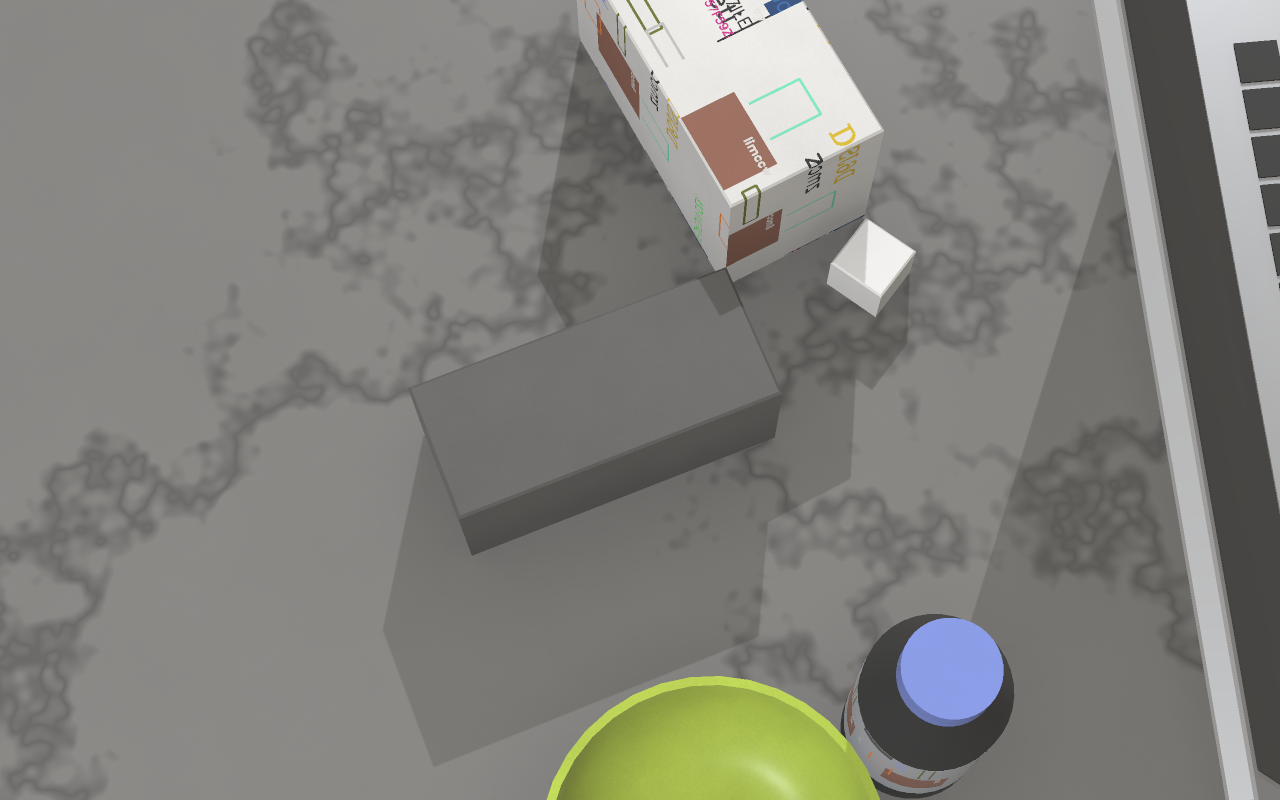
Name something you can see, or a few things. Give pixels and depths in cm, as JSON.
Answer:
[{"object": "block", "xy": [870, 267], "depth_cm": 77.0}]

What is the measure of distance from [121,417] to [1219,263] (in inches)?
15.19

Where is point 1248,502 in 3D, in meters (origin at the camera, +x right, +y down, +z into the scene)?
(0.183, 0.031, 0.655)

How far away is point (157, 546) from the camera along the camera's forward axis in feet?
2.505

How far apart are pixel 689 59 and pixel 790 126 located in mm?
42

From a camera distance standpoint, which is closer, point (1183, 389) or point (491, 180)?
point (1183, 389)

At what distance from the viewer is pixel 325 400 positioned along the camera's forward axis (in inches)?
30.68

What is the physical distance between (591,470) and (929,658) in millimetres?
142

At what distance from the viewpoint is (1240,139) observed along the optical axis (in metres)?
0.794

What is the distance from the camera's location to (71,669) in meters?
0.751

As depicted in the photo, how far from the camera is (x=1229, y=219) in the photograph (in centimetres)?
78.4

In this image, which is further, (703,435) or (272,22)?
(272,22)

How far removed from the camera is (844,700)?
2.445ft

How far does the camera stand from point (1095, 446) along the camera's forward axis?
0.772 metres

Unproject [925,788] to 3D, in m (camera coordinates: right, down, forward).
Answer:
(0.093, 0.127, 0.709)

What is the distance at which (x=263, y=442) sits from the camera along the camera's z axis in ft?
2.542

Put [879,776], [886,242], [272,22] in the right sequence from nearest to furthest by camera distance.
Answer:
[879,776] → [886,242] → [272,22]

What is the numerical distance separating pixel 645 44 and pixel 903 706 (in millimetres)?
243
